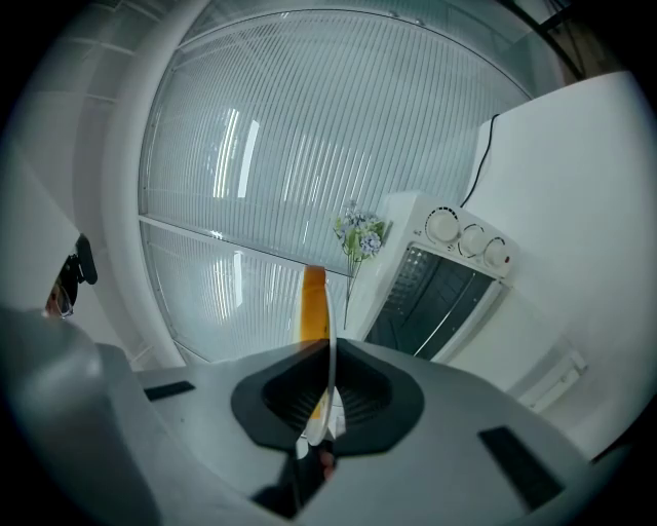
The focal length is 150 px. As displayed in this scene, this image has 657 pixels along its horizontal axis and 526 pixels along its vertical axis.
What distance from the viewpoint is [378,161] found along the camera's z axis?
1.364ft

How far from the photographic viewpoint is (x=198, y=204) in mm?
527

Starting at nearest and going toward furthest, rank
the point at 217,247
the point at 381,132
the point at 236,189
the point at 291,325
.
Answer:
the point at 381,132 < the point at 236,189 < the point at 217,247 < the point at 291,325

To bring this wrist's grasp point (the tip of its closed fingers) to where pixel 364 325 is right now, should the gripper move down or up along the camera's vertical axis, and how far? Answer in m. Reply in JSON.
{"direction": "down", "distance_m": 0.065}

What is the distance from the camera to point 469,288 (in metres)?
0.258

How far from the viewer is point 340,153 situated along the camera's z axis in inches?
16.62

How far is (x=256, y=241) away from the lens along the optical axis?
557 mm

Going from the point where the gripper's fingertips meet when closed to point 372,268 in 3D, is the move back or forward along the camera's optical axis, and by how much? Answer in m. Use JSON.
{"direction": "forward", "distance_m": 0.190}

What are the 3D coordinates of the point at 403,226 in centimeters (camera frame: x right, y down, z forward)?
(10.4, -5.1, 20.4)

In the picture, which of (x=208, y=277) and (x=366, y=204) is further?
(x=208, y=277)

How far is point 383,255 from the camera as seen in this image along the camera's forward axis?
0.260 metres

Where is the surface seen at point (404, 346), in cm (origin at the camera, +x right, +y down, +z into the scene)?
(22.6, 25.5, 41.3)

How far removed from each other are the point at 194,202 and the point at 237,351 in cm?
91.0

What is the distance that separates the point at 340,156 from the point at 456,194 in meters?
0.402

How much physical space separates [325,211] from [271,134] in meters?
0.330

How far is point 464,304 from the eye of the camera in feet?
0.902

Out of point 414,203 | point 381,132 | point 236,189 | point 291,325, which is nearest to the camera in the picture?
point 414,203

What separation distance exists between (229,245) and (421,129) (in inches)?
31.72

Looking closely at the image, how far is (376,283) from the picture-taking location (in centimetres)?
25.7

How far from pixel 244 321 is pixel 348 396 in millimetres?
816

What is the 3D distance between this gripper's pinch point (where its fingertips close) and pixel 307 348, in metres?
0.022

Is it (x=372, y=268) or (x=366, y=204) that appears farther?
(x=366, y=204)

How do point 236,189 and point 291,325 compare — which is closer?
point 236,189

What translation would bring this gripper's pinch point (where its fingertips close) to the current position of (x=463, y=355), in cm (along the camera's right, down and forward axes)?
(32.0, 16.7, 15.9)

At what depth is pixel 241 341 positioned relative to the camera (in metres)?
0.798

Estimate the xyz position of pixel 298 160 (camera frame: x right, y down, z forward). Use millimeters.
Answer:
(-104, -328, 442)

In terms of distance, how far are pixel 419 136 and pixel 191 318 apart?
1.525 meters
